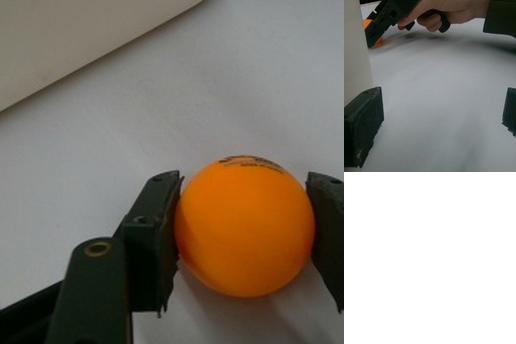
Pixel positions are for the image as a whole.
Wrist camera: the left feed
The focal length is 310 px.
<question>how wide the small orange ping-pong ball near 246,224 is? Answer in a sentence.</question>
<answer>I'd estimate 1.4 in.</answer>
